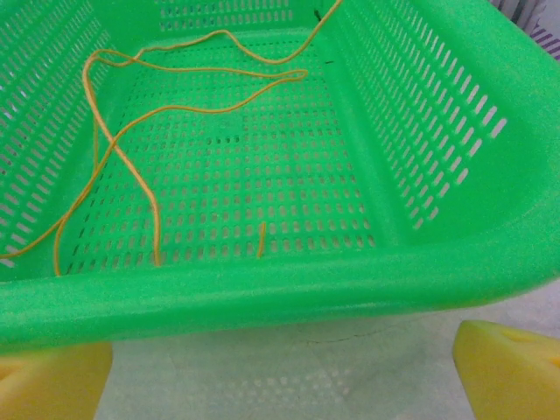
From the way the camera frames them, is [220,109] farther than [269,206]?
Yes

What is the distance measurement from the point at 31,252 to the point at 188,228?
86 millimetres

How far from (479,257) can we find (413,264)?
0.015 metres

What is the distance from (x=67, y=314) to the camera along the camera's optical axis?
70 millimetres

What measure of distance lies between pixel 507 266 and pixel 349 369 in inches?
3.83

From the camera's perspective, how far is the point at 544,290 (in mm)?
169

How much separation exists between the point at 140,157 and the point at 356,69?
0.558 ft

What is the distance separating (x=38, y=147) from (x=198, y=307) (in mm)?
200

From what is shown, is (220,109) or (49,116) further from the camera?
(220,109)

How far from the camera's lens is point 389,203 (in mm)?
195

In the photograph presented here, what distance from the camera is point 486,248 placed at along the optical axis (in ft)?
0.252

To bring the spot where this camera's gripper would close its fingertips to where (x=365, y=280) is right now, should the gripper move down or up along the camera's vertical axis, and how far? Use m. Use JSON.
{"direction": "up", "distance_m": 0.020}

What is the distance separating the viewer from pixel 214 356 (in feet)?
0.514

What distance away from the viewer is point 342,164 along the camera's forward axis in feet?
0.738

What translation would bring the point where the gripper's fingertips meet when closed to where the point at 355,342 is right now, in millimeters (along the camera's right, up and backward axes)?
(35, -25, -65)

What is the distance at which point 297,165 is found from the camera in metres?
0.226

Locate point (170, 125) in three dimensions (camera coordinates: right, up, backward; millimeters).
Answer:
(-80, 65, -259)

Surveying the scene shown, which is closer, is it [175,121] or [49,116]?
[49,116]

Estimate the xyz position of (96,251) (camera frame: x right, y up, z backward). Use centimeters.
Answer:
(-10.0, -2.3, -19.1)

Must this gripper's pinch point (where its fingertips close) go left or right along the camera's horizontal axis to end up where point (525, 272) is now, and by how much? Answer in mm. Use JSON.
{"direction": "right", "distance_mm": 52}

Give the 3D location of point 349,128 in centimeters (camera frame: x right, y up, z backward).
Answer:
(5.2, 5.9, -24.4)

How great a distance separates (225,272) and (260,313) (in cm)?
1.1

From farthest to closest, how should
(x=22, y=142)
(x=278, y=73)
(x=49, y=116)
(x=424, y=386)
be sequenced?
(x=278, y=73), (x=49, y=116), (x=22, y=142), (x=424, y=386)

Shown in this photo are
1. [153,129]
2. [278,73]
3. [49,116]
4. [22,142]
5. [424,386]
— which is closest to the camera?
[424,386]

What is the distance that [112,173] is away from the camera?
0.229 metres

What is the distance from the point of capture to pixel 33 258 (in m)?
0.186

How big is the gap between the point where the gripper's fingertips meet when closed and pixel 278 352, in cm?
7.0
